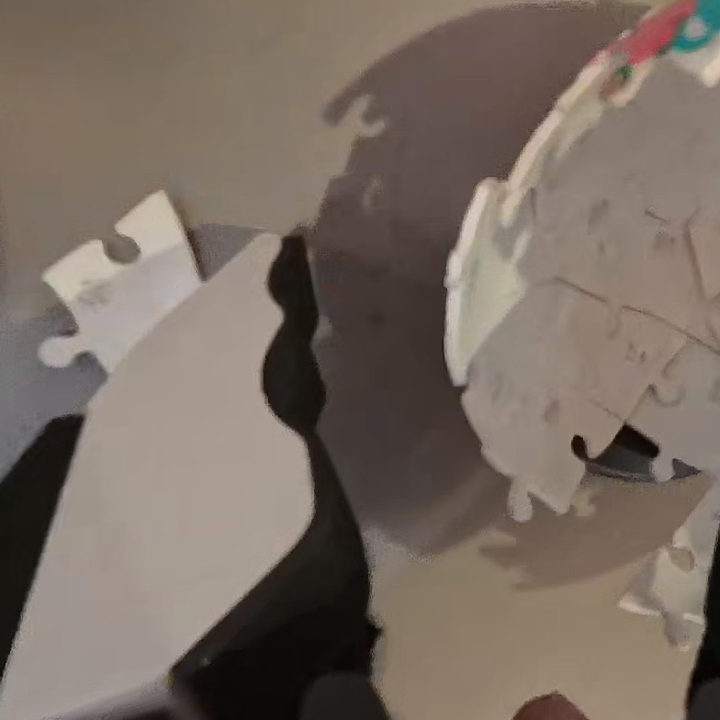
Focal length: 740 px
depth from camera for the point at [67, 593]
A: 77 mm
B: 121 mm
A
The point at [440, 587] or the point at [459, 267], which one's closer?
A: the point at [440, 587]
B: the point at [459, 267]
B
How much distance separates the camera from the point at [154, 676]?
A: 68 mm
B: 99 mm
A
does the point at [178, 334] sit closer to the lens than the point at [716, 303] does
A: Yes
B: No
A
